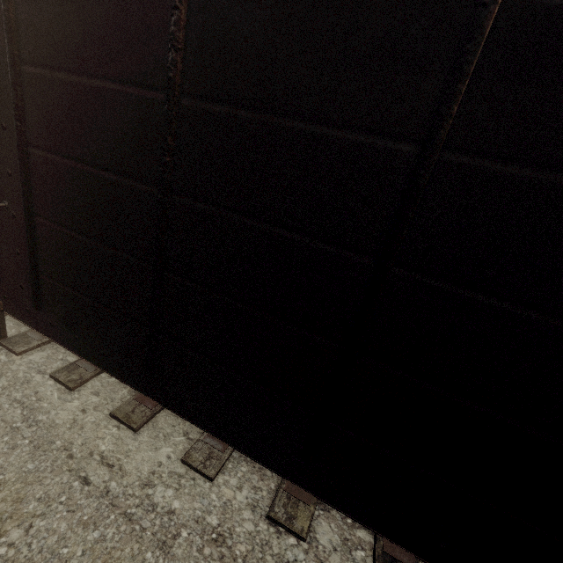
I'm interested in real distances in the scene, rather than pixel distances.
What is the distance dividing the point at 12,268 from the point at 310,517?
12.0 feet

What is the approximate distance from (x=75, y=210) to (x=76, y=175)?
0.26 metres

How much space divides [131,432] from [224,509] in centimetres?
133

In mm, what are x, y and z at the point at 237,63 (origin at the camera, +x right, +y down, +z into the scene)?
(-210, -1048, 1355)

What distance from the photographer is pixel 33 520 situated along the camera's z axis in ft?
7.96

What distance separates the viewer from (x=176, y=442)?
3189mm

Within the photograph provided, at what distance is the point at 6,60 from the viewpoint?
6.29 feet

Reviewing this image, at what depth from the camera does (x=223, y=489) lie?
9.38 feet

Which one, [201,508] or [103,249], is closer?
[103,249]

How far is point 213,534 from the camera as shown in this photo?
2545mm

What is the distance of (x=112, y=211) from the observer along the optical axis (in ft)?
6.31

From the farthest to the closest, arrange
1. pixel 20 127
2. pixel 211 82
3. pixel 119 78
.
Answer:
pixel 20 127
pixel 119 78
pixel 211 82

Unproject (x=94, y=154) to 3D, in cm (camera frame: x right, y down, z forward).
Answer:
(-123, -83, 185)

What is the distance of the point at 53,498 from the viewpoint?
102 inches

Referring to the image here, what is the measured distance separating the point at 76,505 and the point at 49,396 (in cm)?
135

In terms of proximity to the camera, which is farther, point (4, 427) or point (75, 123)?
point (4, 427)

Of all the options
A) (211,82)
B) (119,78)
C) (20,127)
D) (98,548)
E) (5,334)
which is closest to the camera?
(211,82)

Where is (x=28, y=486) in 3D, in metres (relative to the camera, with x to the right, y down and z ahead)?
(-2.36, 1.92, 2.63)

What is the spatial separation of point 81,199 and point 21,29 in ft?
3.51

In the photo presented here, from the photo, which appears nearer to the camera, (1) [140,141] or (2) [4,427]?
(1) [140,141]

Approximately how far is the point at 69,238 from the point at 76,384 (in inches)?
90.3

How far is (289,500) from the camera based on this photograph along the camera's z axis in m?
2.86

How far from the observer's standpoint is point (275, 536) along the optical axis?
2605 mm
